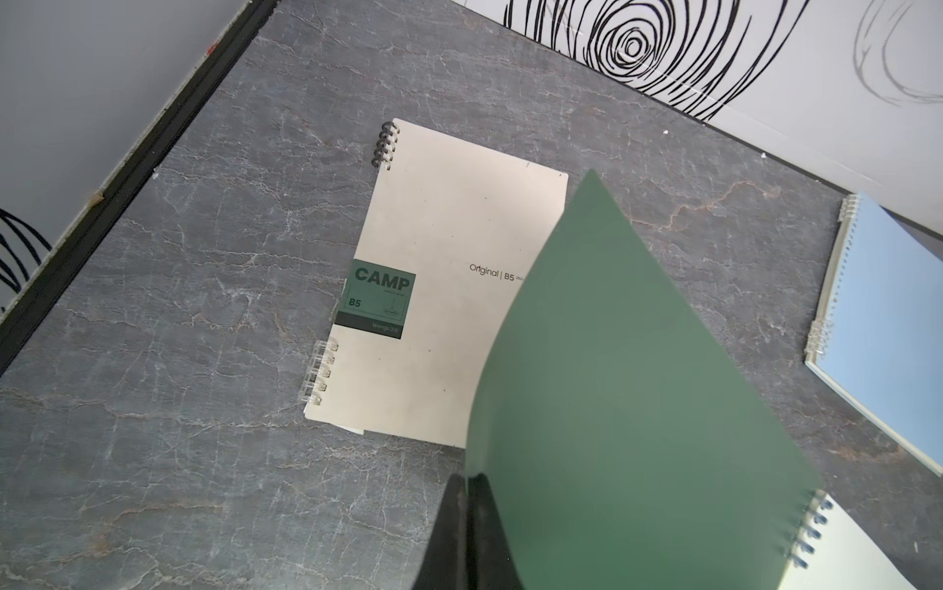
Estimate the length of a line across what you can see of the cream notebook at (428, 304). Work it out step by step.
True size: about 26.2 cm
Opposite edges: (387, 433), (480, 146)
Size in pixels = sqrt((480 - 387)^2 + (433 - 146)^2) = 302 px
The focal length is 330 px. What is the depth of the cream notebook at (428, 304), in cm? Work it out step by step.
Depth = focal length * true size / size in pixels = 330 * 26.2 / 302 = 28.6 cm
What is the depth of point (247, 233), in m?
0.274
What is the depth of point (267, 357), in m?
0.252
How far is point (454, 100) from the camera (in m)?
0.355
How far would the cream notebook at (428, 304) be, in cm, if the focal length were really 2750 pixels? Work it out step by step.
Depth = focal length * true size / size in pixels = 2750 * 26.2 / 302 = 238.6 cm
